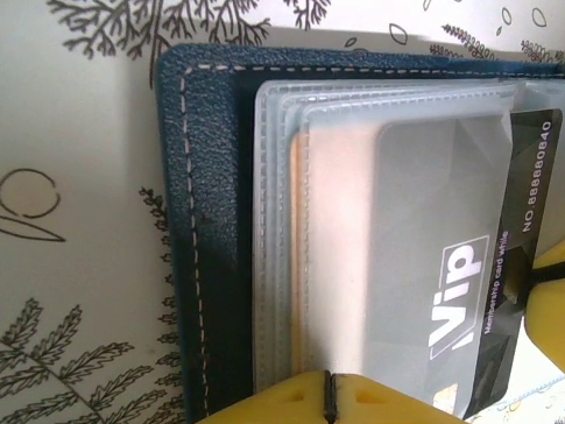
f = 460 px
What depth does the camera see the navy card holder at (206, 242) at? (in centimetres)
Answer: Looks like 7.5 centimetres.
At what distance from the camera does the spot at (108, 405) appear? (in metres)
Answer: Looks like 0.080 metres.
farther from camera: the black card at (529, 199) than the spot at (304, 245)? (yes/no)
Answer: Yes.
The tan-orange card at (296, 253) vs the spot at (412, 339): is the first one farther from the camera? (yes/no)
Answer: No.
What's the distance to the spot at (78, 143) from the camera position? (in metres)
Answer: I'd estimate 0.068 metres.
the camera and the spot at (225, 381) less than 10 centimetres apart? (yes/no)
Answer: Yes.
